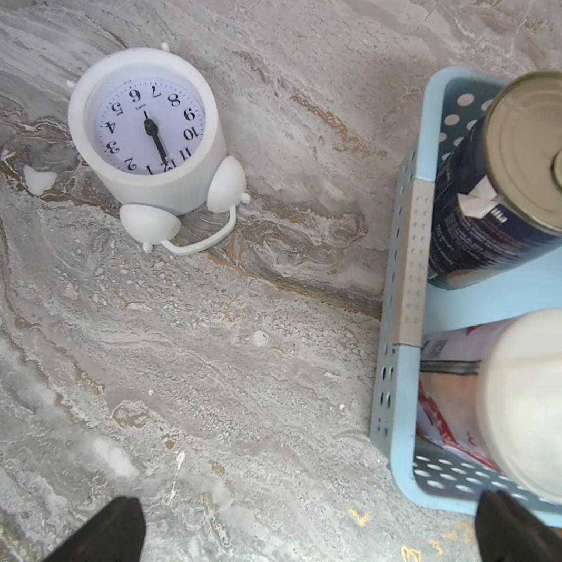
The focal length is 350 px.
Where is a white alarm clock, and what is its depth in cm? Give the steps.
Pixel: (145, 122)
Edges: (104, 183), (217, 115)
Span in pixels = sqrt((217 - 104)^2 + (183 - 115)^2) = 132 px
Actual span: about 7.6 cm
Distance from the camera = focal length * actual span / span in pixels = 350 * 7.6 / 132 = 20.2 cm
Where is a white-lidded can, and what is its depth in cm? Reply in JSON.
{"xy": [531, 393], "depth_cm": 12.5}
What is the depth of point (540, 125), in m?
0.159
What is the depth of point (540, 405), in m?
0.125
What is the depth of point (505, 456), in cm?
12.3
